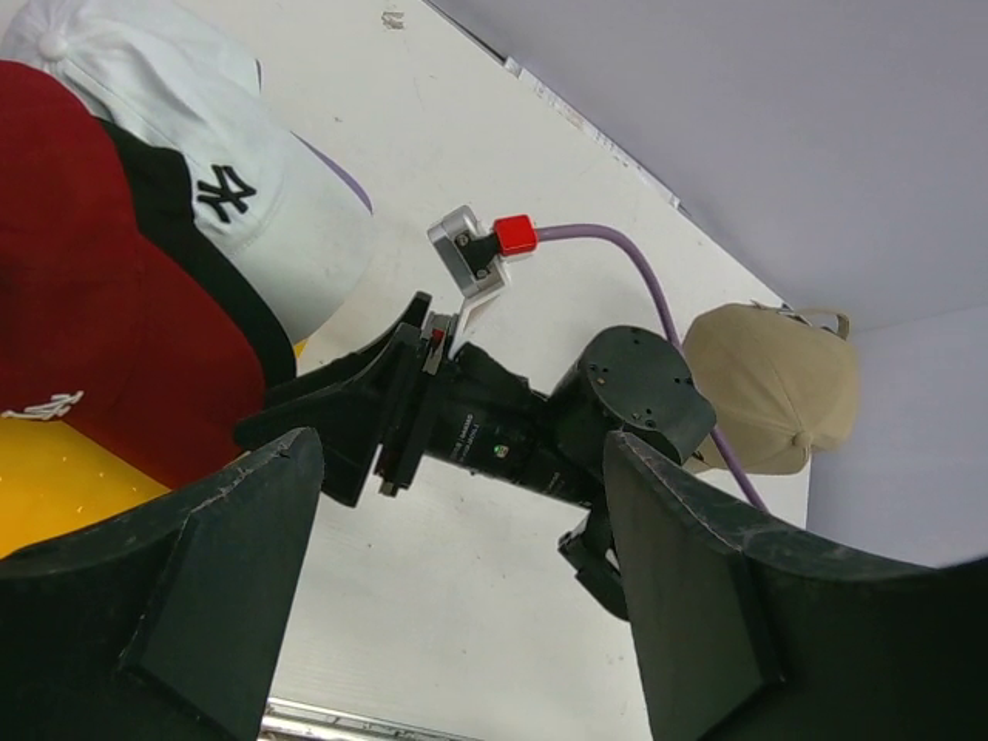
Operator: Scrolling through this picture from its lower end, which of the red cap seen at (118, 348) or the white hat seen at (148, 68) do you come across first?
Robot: the red cap
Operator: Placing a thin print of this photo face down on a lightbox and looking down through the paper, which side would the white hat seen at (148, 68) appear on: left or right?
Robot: right
